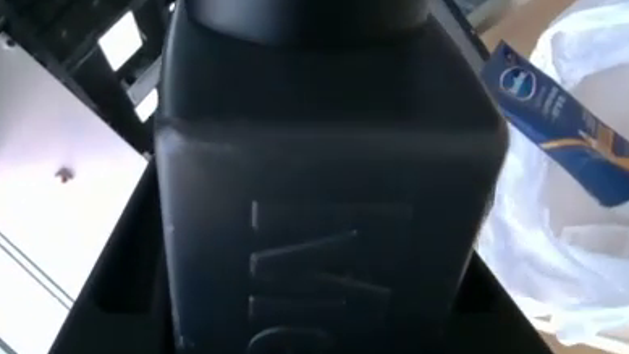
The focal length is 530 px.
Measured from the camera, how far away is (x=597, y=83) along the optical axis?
560 mm

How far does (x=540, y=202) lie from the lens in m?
0.534

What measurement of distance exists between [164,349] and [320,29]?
49 mm

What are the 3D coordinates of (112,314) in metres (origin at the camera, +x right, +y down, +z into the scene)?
(-0.030, 0.021, 0.076)

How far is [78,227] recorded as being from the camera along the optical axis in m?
3.779

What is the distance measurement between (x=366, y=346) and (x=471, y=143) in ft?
0.106

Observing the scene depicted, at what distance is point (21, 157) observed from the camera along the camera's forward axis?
12.404ft

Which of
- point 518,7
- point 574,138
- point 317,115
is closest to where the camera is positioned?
point 317,115

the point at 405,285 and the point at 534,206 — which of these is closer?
the point at 405,285

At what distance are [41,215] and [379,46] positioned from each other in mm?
4234

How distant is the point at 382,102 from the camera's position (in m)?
0.058

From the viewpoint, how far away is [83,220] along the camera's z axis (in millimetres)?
3796

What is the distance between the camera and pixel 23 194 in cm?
374.3

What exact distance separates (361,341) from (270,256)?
2.0cm

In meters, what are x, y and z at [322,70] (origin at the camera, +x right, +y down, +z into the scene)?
(0.001, -0.012, 0.061)

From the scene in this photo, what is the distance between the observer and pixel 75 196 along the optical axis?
3812 millimetres

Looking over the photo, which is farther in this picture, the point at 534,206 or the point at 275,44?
the point at 534,206

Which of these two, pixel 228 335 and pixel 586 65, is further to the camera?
pixel 586 65

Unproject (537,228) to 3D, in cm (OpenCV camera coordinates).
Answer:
(19.3, 4.6, 49.8)

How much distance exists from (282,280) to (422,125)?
2.4 centimetres

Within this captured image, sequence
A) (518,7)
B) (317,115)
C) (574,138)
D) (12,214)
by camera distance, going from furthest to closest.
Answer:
(12,214)
(518,7)
(574,138)
(317,115)

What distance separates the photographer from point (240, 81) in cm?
5.8

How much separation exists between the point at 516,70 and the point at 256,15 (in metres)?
0.490
